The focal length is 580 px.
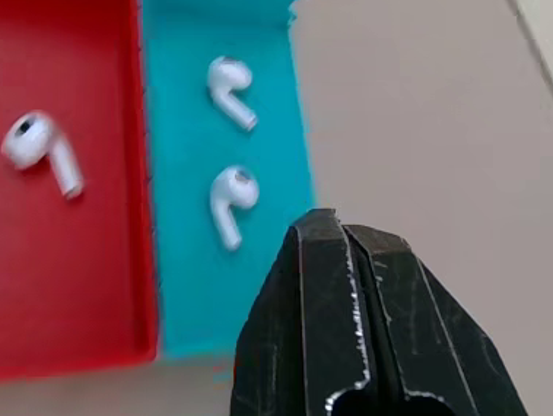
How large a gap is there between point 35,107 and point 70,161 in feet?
0.082

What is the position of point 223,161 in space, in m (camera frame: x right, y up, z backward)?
(-0.020, 0.019, -0.228)

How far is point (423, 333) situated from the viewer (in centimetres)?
6.5

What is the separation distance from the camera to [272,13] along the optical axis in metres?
0.251

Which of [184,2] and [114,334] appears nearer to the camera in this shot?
[114,334]

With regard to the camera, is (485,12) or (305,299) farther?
(485,12)

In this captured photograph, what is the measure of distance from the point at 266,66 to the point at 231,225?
77 mm

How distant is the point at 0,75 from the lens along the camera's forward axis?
0.206 m

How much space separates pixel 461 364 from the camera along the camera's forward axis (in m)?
0.062

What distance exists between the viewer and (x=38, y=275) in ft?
0.628

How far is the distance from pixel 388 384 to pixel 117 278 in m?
0.154

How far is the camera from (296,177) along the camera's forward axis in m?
0.239

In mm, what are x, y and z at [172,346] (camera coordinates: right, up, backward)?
(-35, -47, -198)

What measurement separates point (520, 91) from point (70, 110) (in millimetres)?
239

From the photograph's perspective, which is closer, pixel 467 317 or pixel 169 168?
pixel 467 317

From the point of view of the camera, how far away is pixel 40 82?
0.692 feet

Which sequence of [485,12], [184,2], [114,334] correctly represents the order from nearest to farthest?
[114,334], [184,2], [485,12]

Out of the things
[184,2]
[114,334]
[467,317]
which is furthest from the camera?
[184,2]

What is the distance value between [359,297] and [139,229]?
13.5 cm

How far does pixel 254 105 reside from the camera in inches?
9.52

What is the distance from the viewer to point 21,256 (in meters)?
0.191

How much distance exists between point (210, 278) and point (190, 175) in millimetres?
40

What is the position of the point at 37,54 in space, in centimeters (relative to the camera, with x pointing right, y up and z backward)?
(-8.8, 5.7, -21.4)
